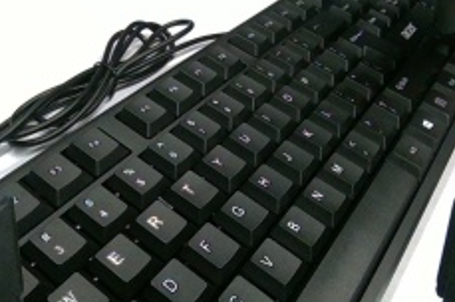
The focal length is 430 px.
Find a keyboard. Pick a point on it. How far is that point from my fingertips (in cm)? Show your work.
Where the fingertips would meet: at (227, 211), depth ~ 11.4 cm
Keyboard: at (217, 211), depth ~ 16.1 cm
Ahead = object depth - fingertip depth = 16.1 - 11.4 = 4.7 cm
Right of the fingertips ~ 0.0 cm
Down from the fingertips ~ 0.3 cm
Straight-line distance = sqrt(ahead**2 + right**2 + down**2) = sqrt(4.7**2 + 0.0**2 + 0.3**2) = 4.7 cm
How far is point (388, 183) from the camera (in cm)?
17.7
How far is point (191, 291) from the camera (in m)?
0.13
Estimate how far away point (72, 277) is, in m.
0.13
